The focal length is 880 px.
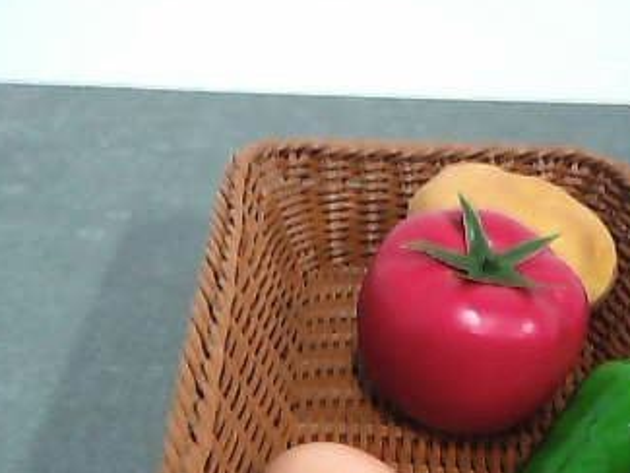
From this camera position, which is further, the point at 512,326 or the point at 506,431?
the point at 506,431

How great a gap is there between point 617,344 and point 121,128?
0.41 m

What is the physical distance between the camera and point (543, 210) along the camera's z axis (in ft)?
1.25

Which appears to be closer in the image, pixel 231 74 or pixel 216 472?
pixel 216 472

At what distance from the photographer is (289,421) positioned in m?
0.33

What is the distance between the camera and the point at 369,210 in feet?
1.50

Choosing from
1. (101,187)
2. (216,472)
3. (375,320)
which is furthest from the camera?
(101,187)

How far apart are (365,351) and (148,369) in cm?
10.5

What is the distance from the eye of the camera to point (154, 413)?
1.141ft

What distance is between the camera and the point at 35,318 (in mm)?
410

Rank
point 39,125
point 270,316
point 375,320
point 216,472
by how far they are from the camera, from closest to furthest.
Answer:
point 216,472, point 375,320, point 270,316, point 39,125

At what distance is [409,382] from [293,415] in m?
0.05

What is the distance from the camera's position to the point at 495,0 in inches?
28.65

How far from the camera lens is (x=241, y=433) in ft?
0.91

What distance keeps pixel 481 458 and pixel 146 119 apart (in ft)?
1.44

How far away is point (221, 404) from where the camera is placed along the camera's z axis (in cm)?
26.0

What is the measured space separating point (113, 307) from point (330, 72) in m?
0.38

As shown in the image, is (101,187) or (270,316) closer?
(270,316)

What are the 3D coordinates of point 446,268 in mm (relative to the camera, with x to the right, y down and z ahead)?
(45, 11, 307)

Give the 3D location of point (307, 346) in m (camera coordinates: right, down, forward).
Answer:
(-0.003, 0.049, 0.387)

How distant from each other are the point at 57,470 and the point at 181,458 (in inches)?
4.23

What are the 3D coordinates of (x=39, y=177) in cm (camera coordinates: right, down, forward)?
(-17.7, -3.8, 56.3)

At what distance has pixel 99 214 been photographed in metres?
0.52
